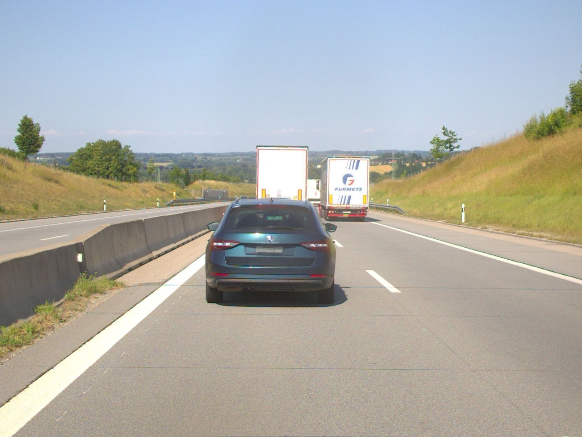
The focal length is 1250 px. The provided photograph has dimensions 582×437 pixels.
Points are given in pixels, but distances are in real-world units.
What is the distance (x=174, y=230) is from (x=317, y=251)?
2024 centimetres

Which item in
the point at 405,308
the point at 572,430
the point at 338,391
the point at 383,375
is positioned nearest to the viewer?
the point at 572,430

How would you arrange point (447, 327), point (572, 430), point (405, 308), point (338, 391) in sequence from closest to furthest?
1. point (572, 430)
2. point (338, 391)
3. point (447, 327)
4. point (405, 308)

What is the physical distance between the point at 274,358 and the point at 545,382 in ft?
8.59

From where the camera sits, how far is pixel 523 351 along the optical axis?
12.3 m

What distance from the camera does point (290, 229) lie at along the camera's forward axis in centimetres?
1530

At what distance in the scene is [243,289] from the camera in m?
15.1

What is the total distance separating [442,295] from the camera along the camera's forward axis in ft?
62.5

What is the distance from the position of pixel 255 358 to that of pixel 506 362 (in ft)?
7.65

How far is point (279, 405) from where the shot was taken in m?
9.08

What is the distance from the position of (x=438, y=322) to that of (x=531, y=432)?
280 inches

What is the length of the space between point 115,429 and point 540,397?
11.1 ft

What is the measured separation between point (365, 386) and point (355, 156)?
65.0m

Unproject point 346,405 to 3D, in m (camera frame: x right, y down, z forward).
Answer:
(0.40, 1.35, 9.02)

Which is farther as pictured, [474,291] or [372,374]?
[474,291]

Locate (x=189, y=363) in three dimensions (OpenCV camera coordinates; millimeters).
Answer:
(-909, 1288, 11194)

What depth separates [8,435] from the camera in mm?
7800

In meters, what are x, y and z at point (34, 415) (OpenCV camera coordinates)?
(-1.75, 1.34, 8.54)

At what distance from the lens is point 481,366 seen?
11289 mm

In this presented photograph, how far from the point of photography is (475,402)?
9.28m

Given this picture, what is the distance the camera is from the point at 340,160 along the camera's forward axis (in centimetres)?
7427

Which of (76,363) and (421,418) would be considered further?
(76,363)

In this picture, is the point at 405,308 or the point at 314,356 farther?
the point at 405,308
